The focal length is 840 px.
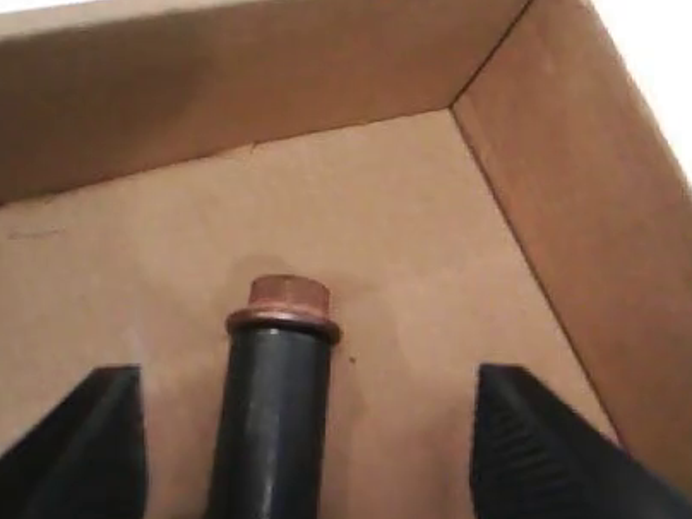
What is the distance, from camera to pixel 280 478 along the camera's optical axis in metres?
0.143

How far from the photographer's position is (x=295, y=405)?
148mm

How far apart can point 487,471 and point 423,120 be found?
111 mm

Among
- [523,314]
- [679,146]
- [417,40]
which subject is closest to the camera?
[417,40]

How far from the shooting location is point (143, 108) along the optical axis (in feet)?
0.501

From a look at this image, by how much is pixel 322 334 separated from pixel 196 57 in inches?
2.15

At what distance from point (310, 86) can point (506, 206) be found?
0.056m

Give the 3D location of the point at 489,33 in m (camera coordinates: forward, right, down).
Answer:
(0.182, 0.031, -0.049)

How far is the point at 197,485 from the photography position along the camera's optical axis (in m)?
0.161

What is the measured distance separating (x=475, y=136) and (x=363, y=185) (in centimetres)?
3.0

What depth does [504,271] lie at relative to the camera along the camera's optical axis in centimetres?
19.9

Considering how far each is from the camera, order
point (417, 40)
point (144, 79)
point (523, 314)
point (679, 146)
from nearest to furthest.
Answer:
point (144, 79)
point (417, 40)
point (523, 314)
point (679, 146)

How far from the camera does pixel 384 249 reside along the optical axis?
0.625 ft

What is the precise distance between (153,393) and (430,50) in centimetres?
9.0

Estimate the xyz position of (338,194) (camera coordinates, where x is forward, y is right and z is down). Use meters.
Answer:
(0.192, -0.002, -0.015)

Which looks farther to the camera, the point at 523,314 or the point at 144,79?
the point at 523,314

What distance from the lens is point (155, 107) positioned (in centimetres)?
15.4

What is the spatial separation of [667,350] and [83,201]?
11.7 cm

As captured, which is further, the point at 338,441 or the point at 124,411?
the point at 338,441

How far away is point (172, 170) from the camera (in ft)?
0.590

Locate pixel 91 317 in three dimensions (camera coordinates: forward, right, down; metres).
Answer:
(0.164, -0.050, 0.011)

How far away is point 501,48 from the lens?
0.606 feet

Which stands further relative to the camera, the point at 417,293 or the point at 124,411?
the point at 417,293
